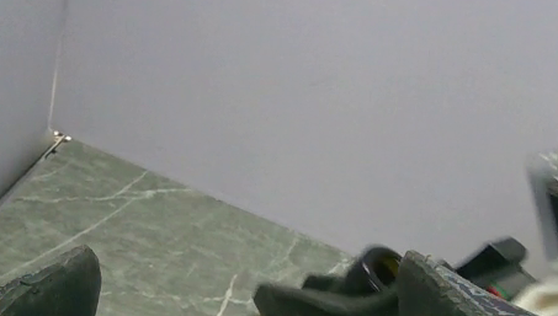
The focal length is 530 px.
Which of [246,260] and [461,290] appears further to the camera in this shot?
[246,260]

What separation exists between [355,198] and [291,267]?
125mm

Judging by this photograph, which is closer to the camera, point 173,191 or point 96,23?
point 96,23

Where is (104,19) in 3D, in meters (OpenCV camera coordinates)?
(-0.212, -0.168, 0.652)

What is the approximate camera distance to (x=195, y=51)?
64.9 centimetres

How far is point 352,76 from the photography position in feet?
2.060

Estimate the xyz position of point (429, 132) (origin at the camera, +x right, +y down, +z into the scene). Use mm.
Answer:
(179, -30, 643)

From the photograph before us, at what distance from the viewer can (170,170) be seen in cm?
74.3

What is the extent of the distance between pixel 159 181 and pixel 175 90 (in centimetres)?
13.1

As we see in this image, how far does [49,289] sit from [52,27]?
603 millimetres

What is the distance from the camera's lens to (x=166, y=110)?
69.8 centimetres

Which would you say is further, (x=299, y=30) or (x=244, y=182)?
(x=244, y=182)

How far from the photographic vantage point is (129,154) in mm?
742

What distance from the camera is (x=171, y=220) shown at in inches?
26.79

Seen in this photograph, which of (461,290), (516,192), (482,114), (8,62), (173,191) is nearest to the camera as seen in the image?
(461,290)

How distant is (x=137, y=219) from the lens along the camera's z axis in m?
0.661

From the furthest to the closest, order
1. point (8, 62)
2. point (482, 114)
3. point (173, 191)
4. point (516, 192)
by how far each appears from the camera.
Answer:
point (173, 191) → point (516, 192) → point (482, 114) → point (8, 62)

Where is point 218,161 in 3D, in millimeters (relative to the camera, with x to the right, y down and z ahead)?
(-82, 6, 721)

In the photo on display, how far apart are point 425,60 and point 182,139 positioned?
1.061ft

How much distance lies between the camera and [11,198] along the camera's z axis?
61.9cm

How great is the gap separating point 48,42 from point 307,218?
0.401 m

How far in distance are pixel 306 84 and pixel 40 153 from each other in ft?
1.197

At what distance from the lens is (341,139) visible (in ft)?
2.201
